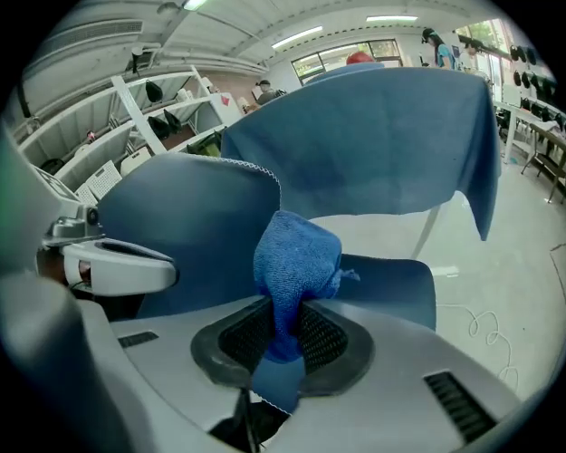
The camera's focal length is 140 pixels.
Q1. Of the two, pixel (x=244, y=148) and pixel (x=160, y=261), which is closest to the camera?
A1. pixel (x=160, y=261)

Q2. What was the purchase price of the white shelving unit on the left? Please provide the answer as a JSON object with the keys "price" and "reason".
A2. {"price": null, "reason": "The purchase price cannot be determined from the photo."}

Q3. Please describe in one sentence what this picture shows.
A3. A gripper holds a bunched blue cloth in front of a blue chair in a bright indoor workspace with shelves, windows and people in the background.

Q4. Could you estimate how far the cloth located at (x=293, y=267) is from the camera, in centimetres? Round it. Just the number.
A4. 10

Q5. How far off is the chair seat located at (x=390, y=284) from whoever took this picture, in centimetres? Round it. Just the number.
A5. 23

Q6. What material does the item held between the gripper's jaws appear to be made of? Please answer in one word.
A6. Fabric

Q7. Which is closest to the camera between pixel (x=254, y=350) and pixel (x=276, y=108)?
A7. pixel (x=254, y=350)

